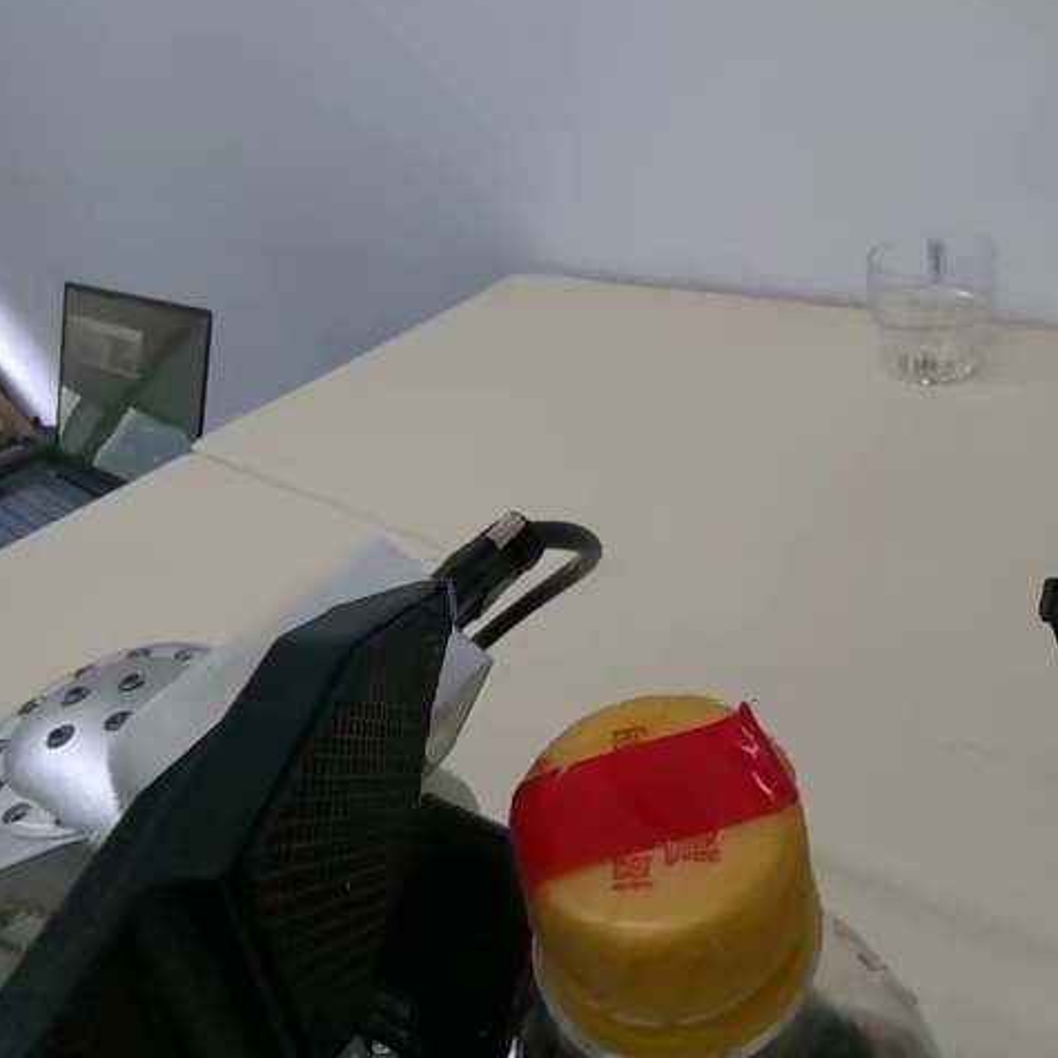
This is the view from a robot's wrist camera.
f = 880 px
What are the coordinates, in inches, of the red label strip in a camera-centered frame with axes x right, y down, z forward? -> (-0.1, 1.1, 3.6)
